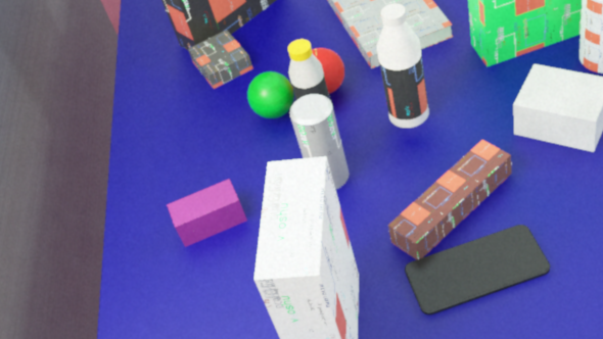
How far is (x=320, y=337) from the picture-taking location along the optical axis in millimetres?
863

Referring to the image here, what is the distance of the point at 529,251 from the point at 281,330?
0.328 m

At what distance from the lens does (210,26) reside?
1366 mm

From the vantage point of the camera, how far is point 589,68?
117.8cm

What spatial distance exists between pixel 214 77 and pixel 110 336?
17.48 inches

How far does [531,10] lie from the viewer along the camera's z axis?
1.182 meters

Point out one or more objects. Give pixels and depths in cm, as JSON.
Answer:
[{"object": "box", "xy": [220, 58], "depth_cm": 132.4}, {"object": "bottle", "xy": [402, 69], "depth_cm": 110.6}, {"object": "block", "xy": [206, 212], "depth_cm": 109.5}]

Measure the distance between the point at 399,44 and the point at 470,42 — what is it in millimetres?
232

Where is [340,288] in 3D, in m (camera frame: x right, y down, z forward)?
(0.041, 0.125, 0.890)

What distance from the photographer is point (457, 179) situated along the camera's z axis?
105.5cm

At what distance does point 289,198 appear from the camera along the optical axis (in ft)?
2.786

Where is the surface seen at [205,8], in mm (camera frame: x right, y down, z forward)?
(-148, -250, 1345)

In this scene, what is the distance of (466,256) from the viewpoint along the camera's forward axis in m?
1.009

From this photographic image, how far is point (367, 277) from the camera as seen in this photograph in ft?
3.376
